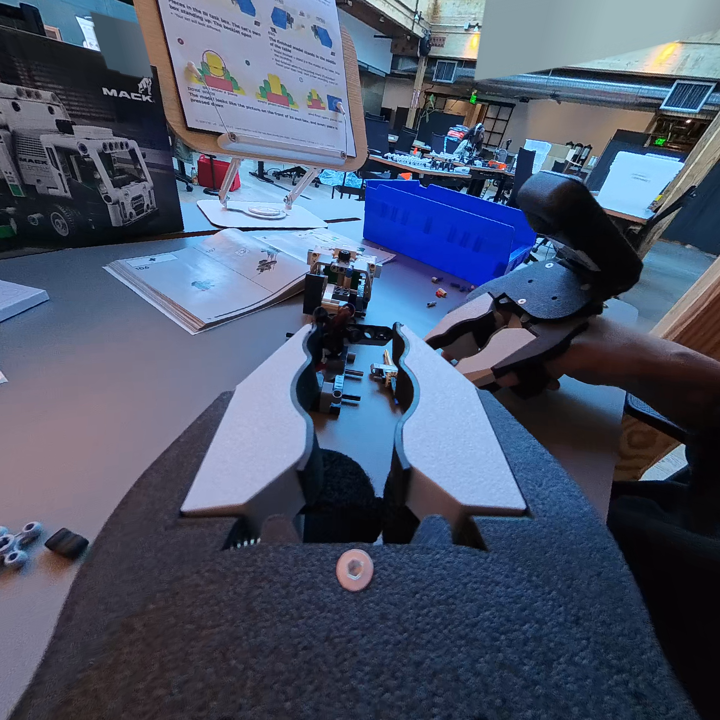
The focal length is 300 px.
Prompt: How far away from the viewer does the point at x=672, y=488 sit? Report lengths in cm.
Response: Its depth is about 25.2cm.

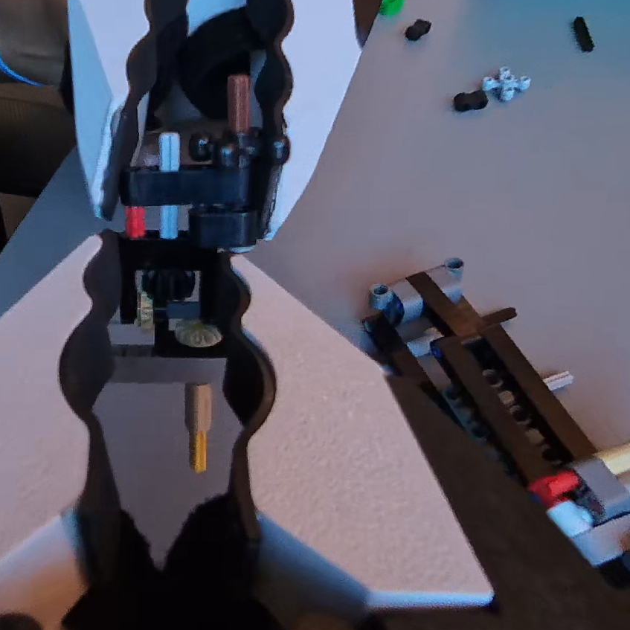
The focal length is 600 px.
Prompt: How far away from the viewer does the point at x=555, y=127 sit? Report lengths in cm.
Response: Its depth is about 33.9cm.

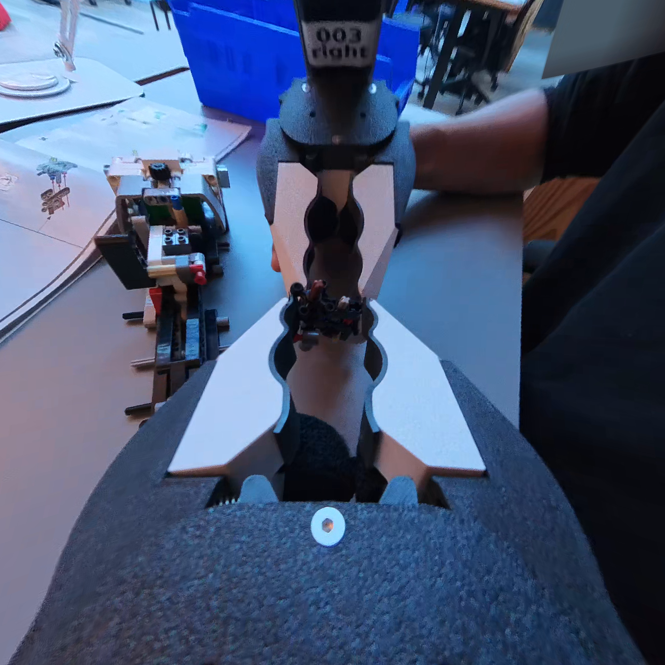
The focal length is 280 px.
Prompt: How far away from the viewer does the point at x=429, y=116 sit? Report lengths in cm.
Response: Its depth is about 50.8cm.

